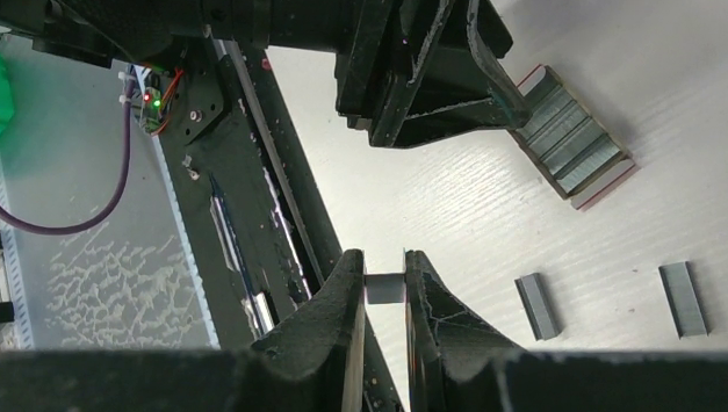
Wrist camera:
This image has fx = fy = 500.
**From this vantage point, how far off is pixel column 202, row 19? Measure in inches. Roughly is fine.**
7 in

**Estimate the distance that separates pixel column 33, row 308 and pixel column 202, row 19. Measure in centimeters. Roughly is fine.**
63 cm

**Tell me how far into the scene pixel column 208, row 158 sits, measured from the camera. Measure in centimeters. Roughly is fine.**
46 cm

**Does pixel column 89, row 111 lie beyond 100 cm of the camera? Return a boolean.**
false

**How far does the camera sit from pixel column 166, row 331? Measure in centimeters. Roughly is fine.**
49 cm

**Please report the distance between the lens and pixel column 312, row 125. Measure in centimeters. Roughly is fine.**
39 cm

